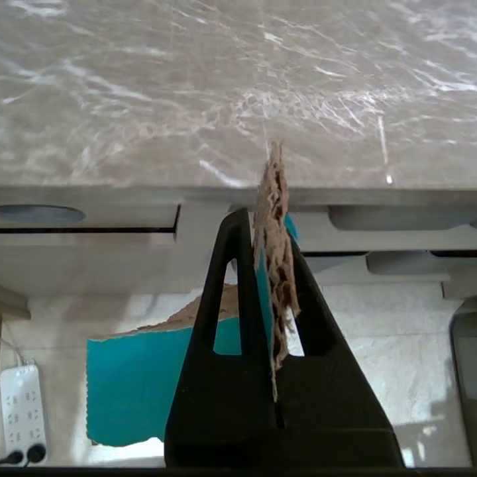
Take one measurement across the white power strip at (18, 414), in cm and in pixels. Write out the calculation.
Physical span ≈ 9.3 cm
Edge pixels: (2, 417), (43, 412)
Apparent span = √((43 − 2)² + (417 − 412)²) = 41 px
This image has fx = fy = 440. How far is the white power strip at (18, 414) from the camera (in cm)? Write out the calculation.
Distance from the camera = focal length × physical span ÷ apparent span = 440 × 9.3 ÷ 41 = 99.8 cm
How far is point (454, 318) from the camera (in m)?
1.181
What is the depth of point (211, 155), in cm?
31.5
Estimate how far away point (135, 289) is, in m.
1.001
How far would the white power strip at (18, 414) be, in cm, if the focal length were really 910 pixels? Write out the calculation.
Distance from the camera = focal length × physical span ÷ apparent span = 910 × 9.3 ÷ 41 = 206.4 cm
